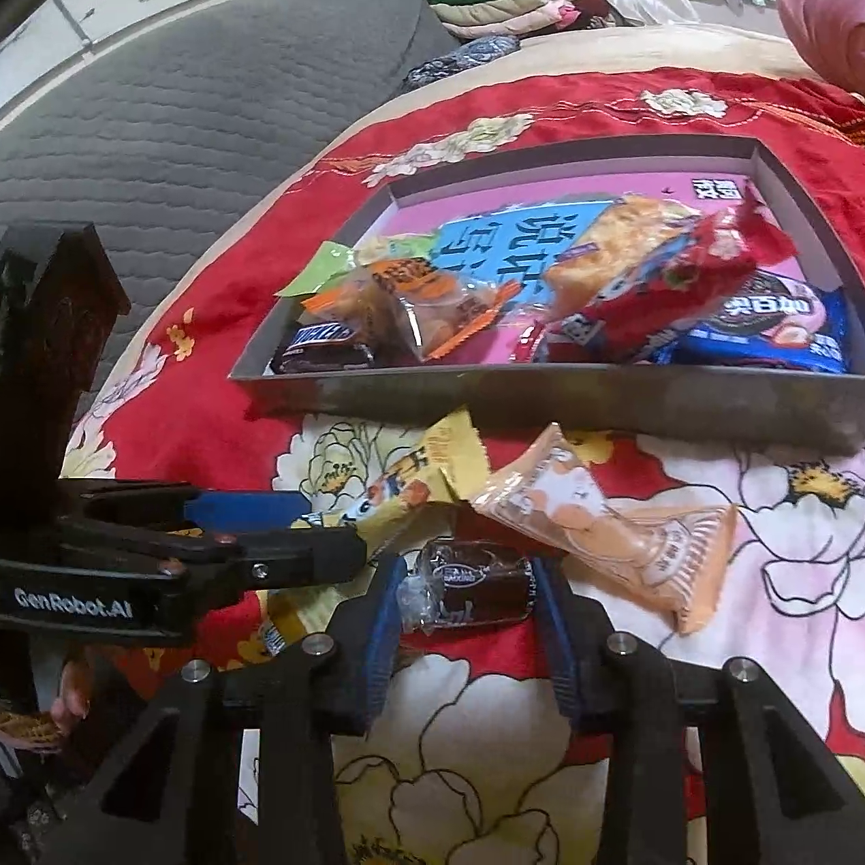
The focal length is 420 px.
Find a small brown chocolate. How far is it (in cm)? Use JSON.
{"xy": [477, 583], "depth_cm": 10.8}
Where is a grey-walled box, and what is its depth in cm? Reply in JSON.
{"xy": [545, 396], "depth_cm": 13.5}
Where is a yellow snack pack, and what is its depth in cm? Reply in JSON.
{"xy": [409, 484], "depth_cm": 13.3}
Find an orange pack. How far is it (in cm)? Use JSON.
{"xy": [620, 525], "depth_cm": 10.4}
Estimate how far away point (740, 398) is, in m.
0.107
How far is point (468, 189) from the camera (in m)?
0.284
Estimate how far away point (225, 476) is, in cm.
20.2
